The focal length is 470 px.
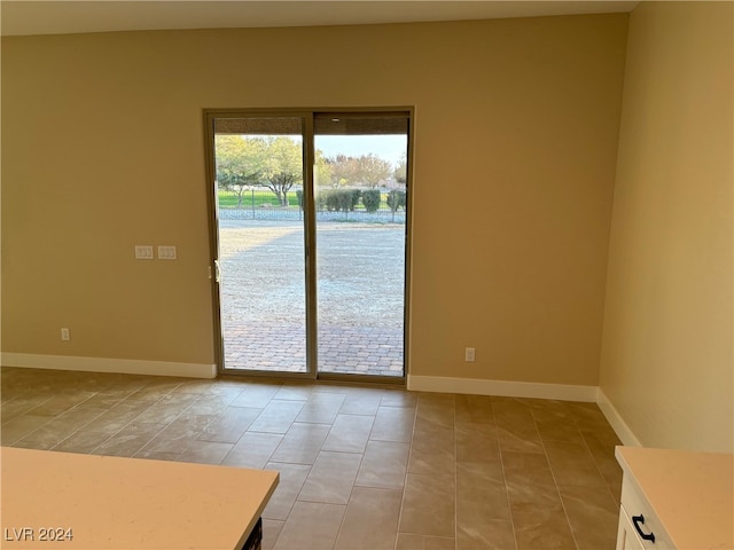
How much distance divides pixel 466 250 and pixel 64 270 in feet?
11.7

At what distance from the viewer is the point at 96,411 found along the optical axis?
357 cm

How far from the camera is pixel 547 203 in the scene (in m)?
3.61

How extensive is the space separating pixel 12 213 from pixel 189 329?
1910 millimetres

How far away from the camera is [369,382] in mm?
4121

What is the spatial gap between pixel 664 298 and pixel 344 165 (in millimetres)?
2474

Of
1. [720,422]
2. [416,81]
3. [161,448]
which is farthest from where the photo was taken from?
[416,81]

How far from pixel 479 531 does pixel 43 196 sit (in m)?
4.36

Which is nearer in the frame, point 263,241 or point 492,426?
point 492,426

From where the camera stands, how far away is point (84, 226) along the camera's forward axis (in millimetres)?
4188

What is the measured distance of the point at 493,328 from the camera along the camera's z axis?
3.85 m

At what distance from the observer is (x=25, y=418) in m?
3.45

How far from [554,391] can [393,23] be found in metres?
3.14

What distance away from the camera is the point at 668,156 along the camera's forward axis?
8.78 feet

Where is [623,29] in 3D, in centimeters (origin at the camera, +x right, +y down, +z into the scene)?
(181, -174, 335)

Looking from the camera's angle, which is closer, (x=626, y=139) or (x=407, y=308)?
(x=626, y=139)

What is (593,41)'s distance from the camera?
338cm

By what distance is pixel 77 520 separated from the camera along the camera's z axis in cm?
102

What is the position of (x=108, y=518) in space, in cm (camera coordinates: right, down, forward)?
(-56, 53, 103)

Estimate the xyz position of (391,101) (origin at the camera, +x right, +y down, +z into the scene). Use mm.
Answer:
(191, -1348, 3676)

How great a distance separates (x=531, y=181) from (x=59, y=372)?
4.45 metres

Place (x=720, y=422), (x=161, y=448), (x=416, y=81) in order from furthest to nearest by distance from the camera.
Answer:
(x=416, y=81), (x=161, y=448), (x=720, y=422)

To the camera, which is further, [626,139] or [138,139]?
[138,139]
